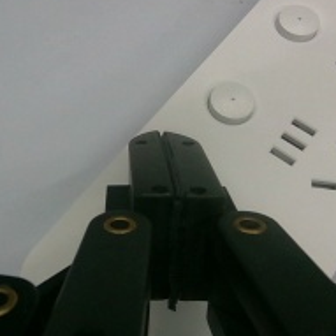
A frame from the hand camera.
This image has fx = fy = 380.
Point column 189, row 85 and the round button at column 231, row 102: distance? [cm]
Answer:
1.6cm.
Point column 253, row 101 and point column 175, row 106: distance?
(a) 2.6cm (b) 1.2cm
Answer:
(a) 2.6cm
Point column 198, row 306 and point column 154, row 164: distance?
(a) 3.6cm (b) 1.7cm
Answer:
(a) 3.6cm
